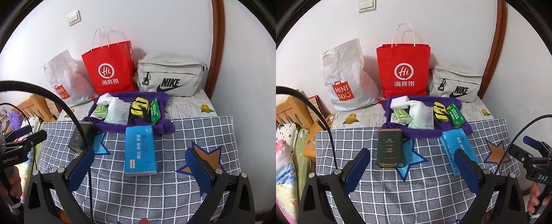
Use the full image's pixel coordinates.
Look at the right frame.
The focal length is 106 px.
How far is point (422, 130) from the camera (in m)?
0.379
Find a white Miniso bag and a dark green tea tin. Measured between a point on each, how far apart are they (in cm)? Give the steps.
White Miniso bag: pixel (345, 81), depth ≈ 33.4 cm
Dark green tea tin: pixel (390, 148), depth ≈ 30.4 cm
Gap across the image ≈ 30.6 cm
Depth gap = 33.4 - 30.4 = 3.0 cm
Distance = √(gap across the image² + depth gap²) = √(30.6² + 3.0²) = 30.7 cm
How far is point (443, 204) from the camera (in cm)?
24.3
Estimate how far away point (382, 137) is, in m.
0.327
